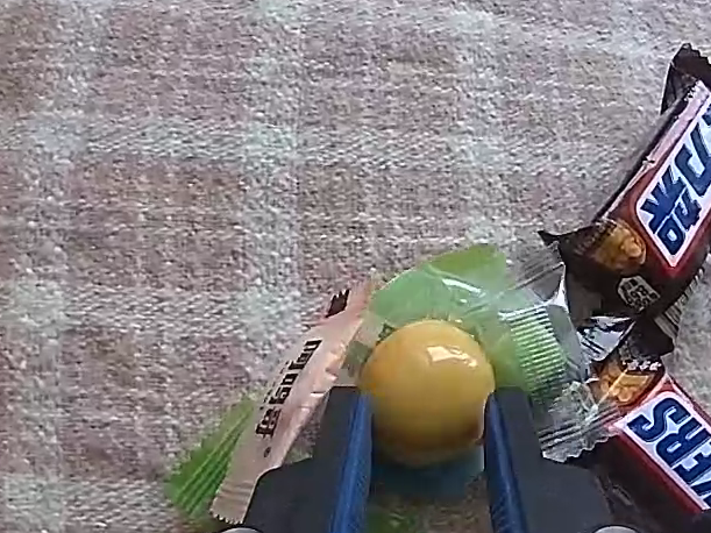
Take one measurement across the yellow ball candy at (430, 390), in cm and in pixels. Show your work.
Physical size ≈ 2.6 cm
Opposite edges: (407, 325), (455, 459)
Size in pixels = √((455 − 407)² + (459 − 325)²) = 142 px
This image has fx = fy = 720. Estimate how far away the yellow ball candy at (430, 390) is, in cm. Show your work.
Distance = focal length × physical size / size in pixels = 720 × 2.6 / 142 = 13.2 cm
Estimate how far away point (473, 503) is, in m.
0.137
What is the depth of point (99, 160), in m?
0.140
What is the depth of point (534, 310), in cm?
14.3
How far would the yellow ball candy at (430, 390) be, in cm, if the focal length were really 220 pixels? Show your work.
Distance = focal length × physical size / size in pixels = 220 × 2.6 / 142 = 4.0 cm
